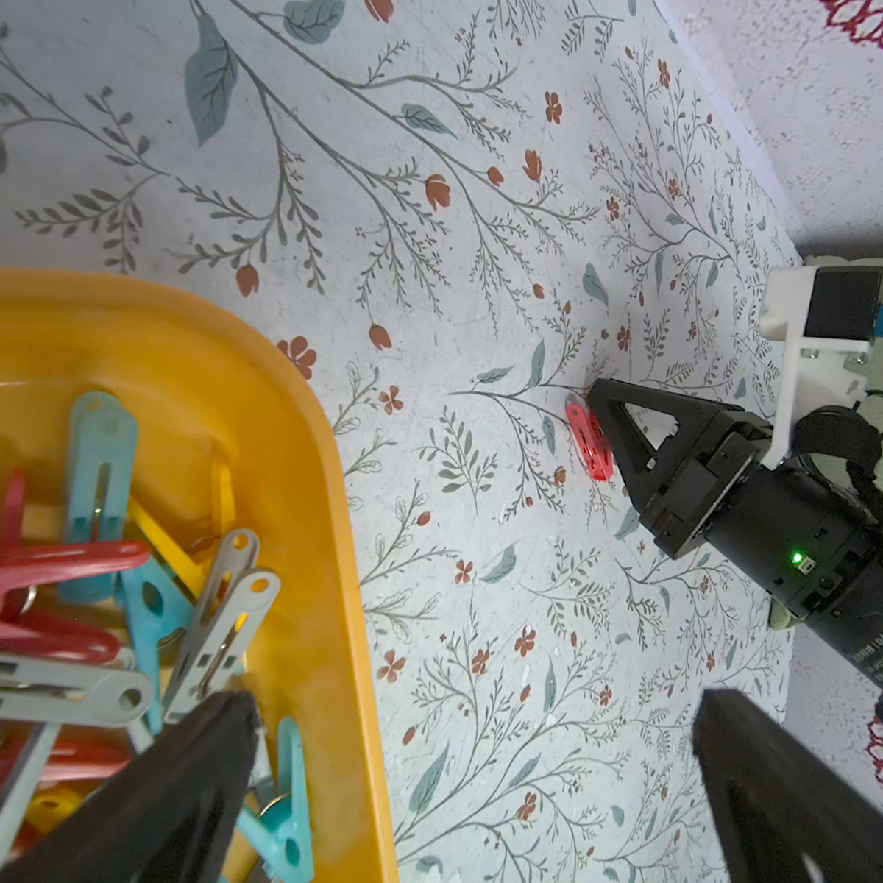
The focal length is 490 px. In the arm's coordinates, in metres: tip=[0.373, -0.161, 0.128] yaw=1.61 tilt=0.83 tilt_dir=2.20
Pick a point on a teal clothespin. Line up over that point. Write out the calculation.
Teal clothespin: at (279, 832)
Going straight down, the gripper lands at: (334, 615)
Offset right in the picture ≈ -0.004 m
Offset up in the picture ≈ -0.080 m
Picture right, in the arm's axes = (cos(yaw), sin(yaw)) = (cos(1.61), sin(1.61)) = (-0.039, 0.999)
Picture up, in the arm's axes = (-sin(yaw), cos(yaw)) = (-0.999, -0.039)
Move = offset right * picture right + offset up * picture up = -0.004 * (-0.039, 0.999) + (-0.080) * (-0.999, -0.039) = (0.080, -0.001) m
Goal = tip + move = (0.373, -0.161) + (0.080, -0.001) = (0.453, -0.162) m
Distance to move = sqrt(0.080^2 + (-0.001)^2) = 0.080 m
Lined up to begin with (within 0.02 m)? 0.080 >= 0.02, so no
